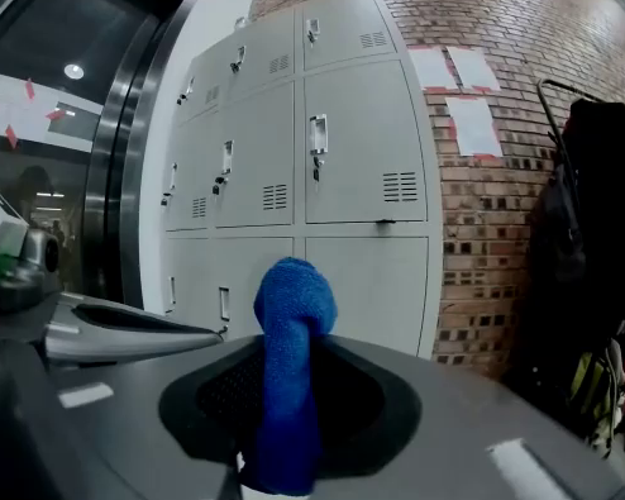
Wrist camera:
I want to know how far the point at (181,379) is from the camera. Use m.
0.049 m
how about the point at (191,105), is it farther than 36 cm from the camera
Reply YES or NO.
YES
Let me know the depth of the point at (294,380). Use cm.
7.8 cm
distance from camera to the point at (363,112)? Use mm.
386 mm
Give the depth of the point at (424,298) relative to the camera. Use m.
0.362 m
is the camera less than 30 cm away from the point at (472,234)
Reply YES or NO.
NO
